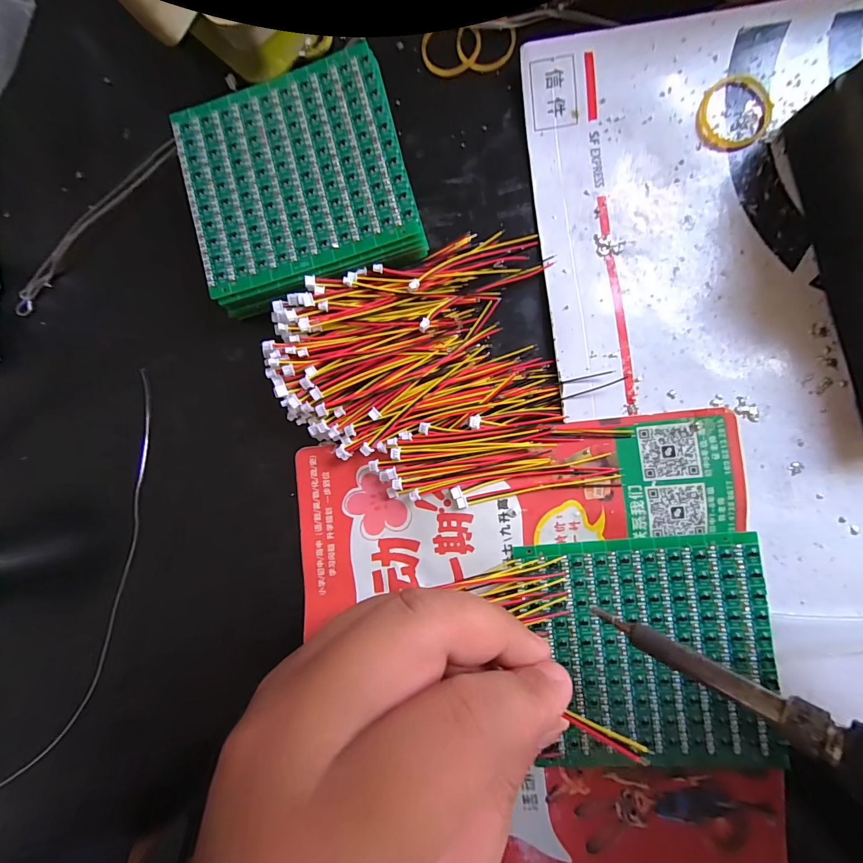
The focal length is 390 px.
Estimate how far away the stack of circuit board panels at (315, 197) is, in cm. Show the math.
Opposite edges: (191, 218), (399, 147)
Real size ≈ 10.5 cm
Size in the image = √((399 - 191)² + (218 - 147)²) = 220 px
Distance = focal length × real size / size in the image = 390 × 10.5 / 220 = 18.6 cm
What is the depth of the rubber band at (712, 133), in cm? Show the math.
Opposite edges: (734, 74), (734, 152)
Real size ≈ 3.6 cm
Size in the image = 152 - 74 = 78 px
Distance = focal length × real size / size in the image = 390 × 3.6 / 78 = 18.0 cm
